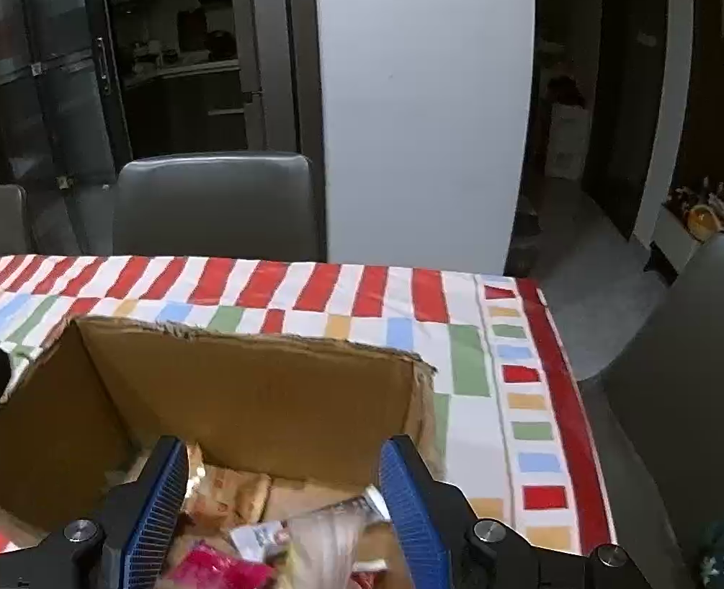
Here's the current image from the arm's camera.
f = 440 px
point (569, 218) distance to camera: 8.5 ft
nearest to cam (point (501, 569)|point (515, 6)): point (501, 569)
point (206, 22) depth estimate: 9.5 ft
